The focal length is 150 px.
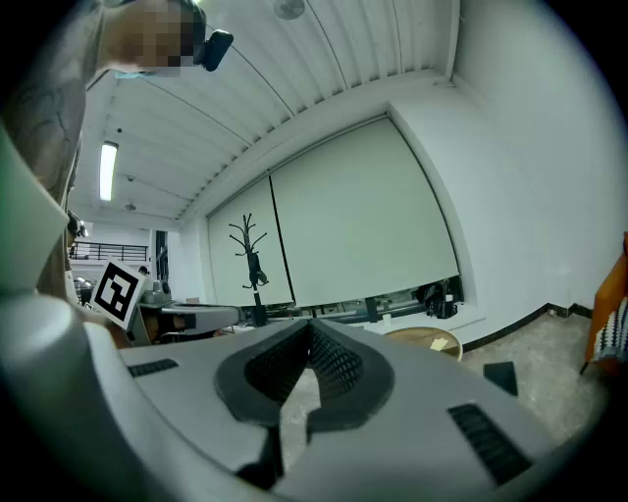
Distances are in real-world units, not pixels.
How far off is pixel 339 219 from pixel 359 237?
28.9cm

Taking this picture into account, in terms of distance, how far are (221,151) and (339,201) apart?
1862mm

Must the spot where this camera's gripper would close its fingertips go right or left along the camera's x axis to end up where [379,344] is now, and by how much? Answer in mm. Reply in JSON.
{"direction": "right", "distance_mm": 43}

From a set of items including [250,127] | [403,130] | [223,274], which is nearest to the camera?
[403,130]

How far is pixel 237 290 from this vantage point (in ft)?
6.912

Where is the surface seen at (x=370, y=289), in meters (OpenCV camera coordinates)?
(0.561, 0.393, 1.333)

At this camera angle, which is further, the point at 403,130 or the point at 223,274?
the point at 223,274

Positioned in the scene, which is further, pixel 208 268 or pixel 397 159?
pixel 208 268

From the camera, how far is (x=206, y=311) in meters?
0.155

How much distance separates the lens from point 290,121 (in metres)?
1.544

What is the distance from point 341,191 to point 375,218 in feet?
1.490

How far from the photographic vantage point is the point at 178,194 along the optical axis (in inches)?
84.80

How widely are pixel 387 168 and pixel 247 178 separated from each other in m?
1.914

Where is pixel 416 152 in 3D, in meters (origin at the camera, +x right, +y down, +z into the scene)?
(1.053, -0.967, 1.150)

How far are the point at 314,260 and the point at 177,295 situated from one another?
3789 millimetres

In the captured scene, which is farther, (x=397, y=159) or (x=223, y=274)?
(x=223, y=274)

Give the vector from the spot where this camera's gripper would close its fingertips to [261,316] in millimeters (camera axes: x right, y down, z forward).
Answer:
(-457, 575, 1162)

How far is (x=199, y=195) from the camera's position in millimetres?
2328

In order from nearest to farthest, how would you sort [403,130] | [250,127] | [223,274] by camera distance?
[403,130] → [250,127] → [223,274]

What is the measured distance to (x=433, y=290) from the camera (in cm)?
109.5

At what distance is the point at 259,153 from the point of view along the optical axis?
5.672 feet

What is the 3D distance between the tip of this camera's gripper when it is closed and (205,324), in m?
0.140

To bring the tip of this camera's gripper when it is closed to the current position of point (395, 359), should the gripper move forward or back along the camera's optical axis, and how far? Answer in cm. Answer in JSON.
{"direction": "back", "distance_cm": 5.3}

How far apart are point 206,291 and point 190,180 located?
1.976m

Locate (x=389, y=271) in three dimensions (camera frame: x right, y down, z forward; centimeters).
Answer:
(71.6, 20.8, 127.2)

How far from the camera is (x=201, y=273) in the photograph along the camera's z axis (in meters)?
2.300

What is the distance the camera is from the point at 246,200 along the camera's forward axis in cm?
213.5
